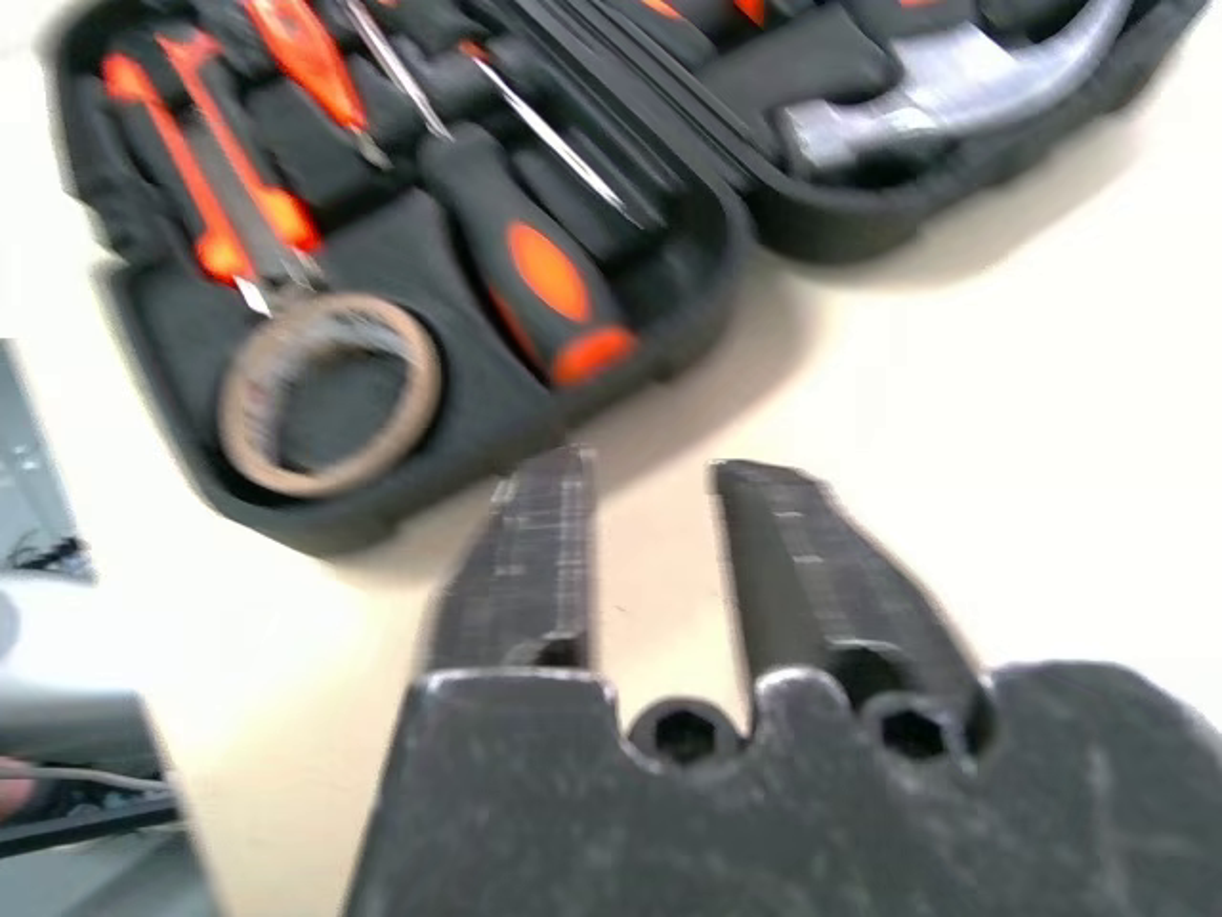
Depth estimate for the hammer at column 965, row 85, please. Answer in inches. Relative to the camera, the hammer at column 965, row 85 sits at a depth of 7.5 inches.
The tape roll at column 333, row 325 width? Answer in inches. Measured across, the tape roll at column 333, row 325 comes to 2.1 inches.
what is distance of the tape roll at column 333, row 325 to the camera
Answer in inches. In this image, the depth of the tape roll at column 333, row 325 is roughly 7.2 inches.
